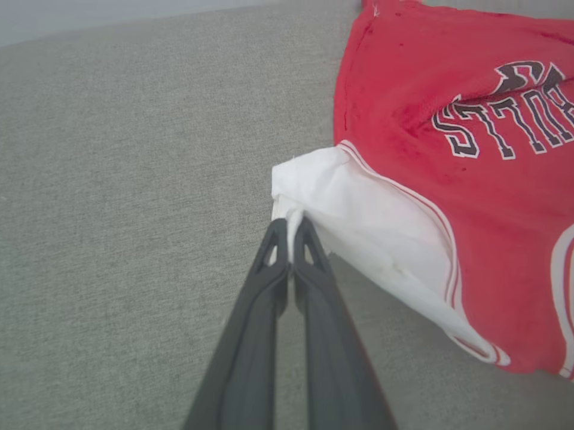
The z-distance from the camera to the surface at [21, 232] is 200 millimetres.
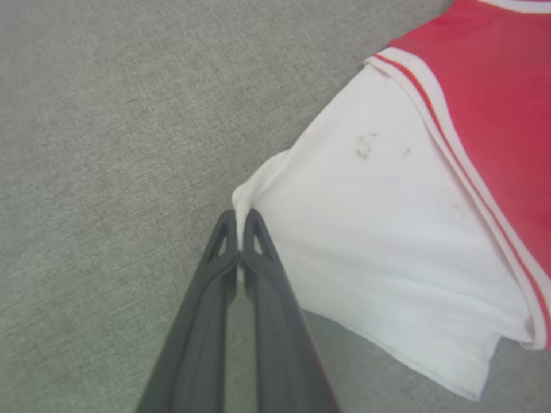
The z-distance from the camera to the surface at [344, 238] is 126 millimetres.
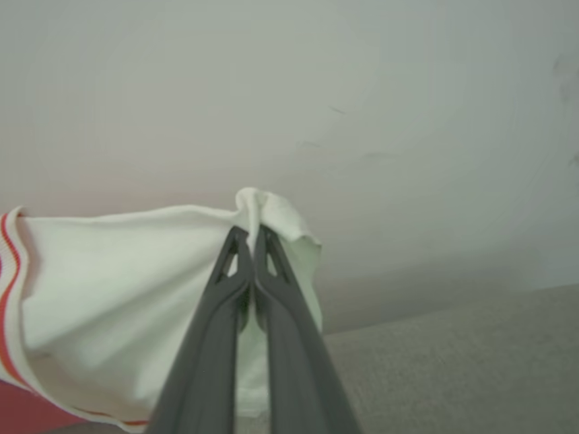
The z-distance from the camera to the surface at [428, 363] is 215 millimetres.
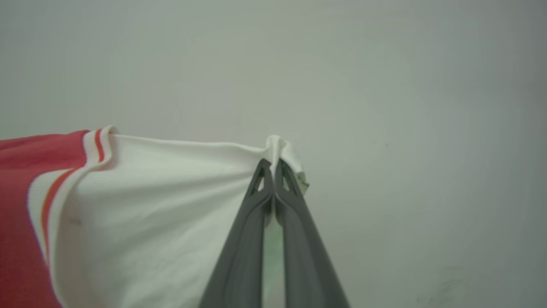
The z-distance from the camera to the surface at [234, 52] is 321 millimetres.
